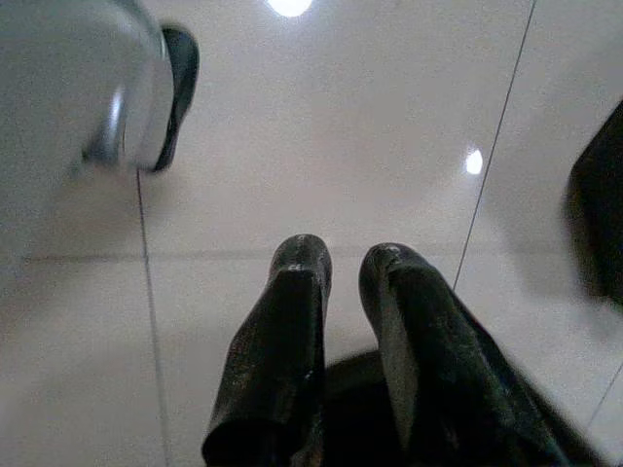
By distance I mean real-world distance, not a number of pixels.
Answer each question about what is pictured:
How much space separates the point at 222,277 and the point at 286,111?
0.869ft

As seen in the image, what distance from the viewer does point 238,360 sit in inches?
2.44

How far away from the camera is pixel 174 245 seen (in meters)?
0.574

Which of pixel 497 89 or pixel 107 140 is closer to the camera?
pixel 107 140

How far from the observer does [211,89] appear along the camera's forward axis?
505 mm

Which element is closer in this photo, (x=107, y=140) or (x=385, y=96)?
(x=107, y=140)

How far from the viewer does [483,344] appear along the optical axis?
0.063 m

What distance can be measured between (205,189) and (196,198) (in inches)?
0.78

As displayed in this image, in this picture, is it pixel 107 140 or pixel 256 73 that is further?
pixel 256 73

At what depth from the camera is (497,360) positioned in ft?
0.204

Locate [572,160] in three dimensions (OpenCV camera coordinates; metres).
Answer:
(0.415, -0.110, 0.624)

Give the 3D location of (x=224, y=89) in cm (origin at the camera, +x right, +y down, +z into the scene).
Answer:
(-11.3, -17.9, 50.8)

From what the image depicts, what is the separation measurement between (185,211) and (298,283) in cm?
51.8

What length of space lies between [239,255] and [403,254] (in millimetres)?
521

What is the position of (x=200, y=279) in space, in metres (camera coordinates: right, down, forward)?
(-0.170, 0.077, 0.601)

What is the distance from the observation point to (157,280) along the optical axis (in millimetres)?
592

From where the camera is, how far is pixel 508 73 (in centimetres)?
56.7

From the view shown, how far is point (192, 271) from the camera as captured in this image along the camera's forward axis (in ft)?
1.949

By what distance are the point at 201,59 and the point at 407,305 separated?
0.501m

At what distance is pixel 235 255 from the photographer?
0.593 m

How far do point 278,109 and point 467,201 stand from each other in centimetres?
33.4
